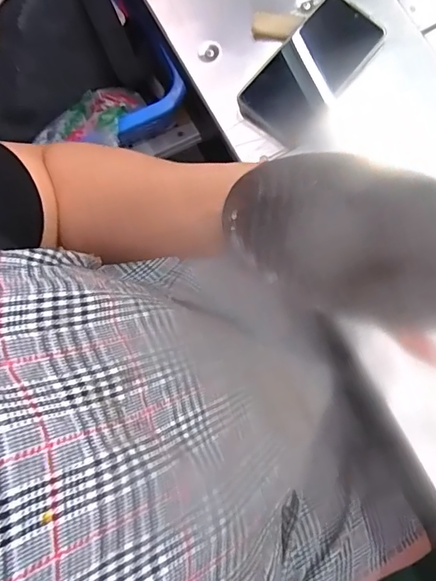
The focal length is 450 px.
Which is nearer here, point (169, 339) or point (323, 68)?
point (169, 339)

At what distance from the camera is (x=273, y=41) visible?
0.47m

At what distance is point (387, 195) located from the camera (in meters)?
0.20

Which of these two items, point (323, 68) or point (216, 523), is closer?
point (216, 523)

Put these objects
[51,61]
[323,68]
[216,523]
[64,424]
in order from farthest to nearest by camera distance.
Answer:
[51,61] > [323,68] > [216,523] > [64,424]

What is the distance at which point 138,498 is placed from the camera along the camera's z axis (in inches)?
7.83

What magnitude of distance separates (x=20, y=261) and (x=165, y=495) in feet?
0.39

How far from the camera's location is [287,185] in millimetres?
206

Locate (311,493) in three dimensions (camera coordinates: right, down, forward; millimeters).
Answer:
(111, 216, 498)

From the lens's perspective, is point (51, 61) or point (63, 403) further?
point (51, 61)

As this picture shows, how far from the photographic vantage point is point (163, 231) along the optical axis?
0.29m

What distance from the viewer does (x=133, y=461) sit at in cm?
20.3

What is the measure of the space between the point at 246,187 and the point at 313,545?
425 mm

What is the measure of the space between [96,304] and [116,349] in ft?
0.08

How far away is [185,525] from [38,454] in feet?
0.23

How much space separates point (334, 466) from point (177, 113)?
0.48m

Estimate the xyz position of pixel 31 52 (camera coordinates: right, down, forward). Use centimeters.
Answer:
(-20.5, -28.0, 54.3)

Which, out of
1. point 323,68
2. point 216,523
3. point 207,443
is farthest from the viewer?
point 323,68

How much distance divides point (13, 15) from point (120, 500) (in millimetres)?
555

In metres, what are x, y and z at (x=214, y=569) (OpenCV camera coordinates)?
(0.003, 0.121, 0.216)

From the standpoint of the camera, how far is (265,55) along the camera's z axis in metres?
0.47

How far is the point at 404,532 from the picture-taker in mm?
542

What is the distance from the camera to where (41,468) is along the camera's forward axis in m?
0.18
